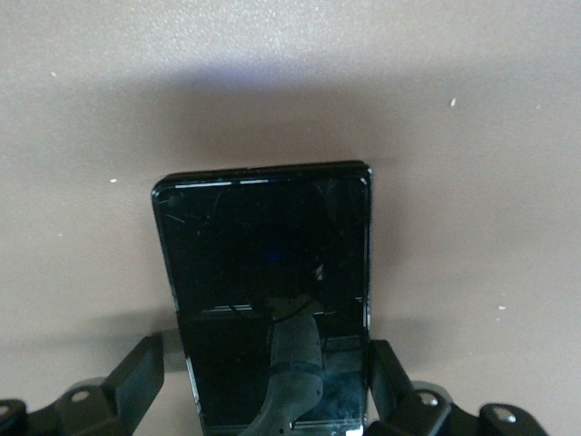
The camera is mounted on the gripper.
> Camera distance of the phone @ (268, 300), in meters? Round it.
Roughly 0.13m.
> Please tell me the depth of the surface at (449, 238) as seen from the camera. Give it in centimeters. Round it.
Roughly 13cm.
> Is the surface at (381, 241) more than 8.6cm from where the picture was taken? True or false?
True.
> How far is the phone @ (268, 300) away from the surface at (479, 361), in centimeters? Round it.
Roughly 10cm.
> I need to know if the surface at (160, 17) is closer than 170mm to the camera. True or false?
True.
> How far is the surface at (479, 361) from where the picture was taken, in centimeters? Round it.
Roughly 15cm.
